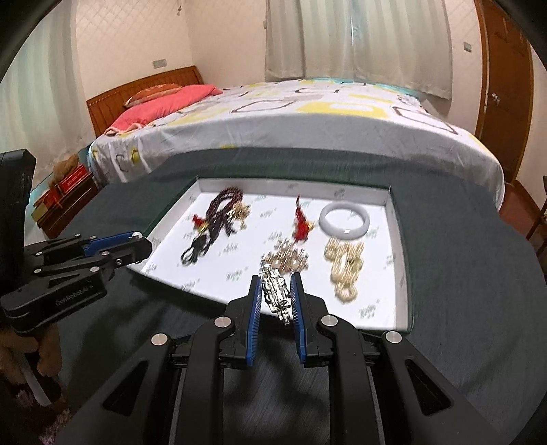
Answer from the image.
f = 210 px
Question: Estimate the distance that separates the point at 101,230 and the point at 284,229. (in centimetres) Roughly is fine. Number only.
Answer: 40

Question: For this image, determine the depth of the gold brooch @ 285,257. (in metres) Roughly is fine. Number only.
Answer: 0.23

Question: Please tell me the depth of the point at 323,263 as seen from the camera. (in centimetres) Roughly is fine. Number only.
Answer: 23

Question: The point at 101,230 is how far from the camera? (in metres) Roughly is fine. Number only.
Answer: 0.34

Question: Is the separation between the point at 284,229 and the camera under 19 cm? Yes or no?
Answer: no

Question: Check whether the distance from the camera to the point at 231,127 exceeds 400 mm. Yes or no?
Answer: yes

